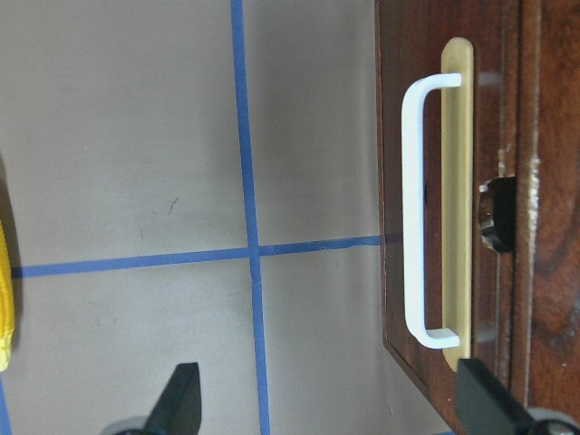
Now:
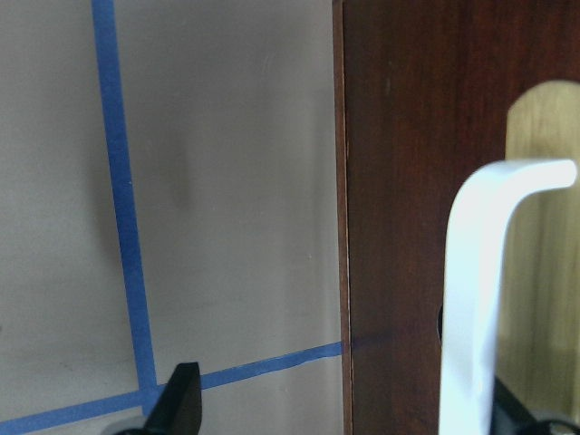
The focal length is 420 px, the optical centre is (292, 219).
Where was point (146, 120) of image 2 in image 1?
[257, 81]
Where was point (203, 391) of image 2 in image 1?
[286, 254]
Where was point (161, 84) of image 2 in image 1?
[267, 59]
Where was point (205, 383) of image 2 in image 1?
[287, 249]
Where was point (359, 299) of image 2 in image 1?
[389, 199]
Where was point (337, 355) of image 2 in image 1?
[377, 245]
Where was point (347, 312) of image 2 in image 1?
[382, 211]
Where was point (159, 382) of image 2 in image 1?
[259, 244]
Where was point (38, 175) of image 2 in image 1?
[200, 112]
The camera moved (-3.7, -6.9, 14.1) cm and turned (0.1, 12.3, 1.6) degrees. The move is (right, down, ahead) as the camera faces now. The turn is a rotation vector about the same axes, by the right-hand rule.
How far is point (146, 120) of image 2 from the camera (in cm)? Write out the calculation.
Same point in image 1: (257, 81)
Lens distortion: small
With the camera's turn undone = (257, 81) rotated by (-0.1, -12.3, -1.6) degrees = (159, 78)
Parallax in y = 78 - 120 = -42 px
Pixels from centre = 78 - 219 = -141 px
Depth = (focal length * move down - pixels from centre * move ahead) / parallax = (420 * (-6.9) - (-141) * 14.1) / (-42) = (-2898 - (-1988.1)) / (-42) = -909.9 / (-42) = 21.7 cm
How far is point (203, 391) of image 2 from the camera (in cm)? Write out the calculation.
Same point in image 1: (286, 254)
Lens distortion: small
With the camera's turn undone = (286, 254) rotated by (-0.1, -12.3, -1.6) degrees = (195, 257)
Parallax in y = 257 - 391 = -134 px
Pixels from centre = 257 - 219 = 38 px
Depth = (focal length * move down - pixels from centre * move ahead) / parallax = (420 * (-6.9) - 38 * 14.1) / (-134) = (-2898 - 535.8) / (-134) = -3433.8 / (-134) = 25.6 cm
